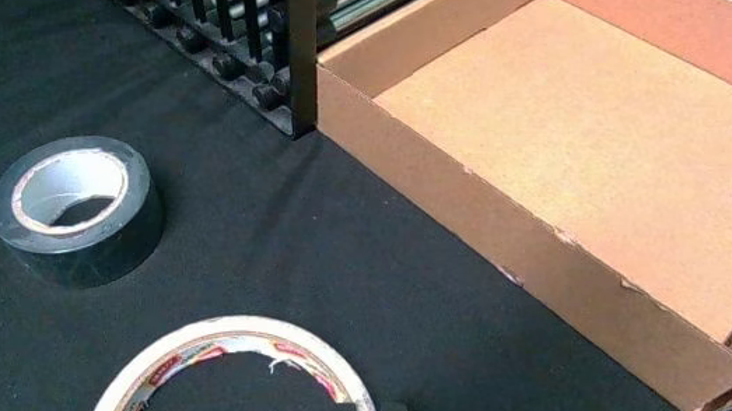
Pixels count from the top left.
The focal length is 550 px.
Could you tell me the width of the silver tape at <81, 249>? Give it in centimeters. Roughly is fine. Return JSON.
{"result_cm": 6}
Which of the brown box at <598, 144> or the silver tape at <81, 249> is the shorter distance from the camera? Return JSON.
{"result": "silver tape"}
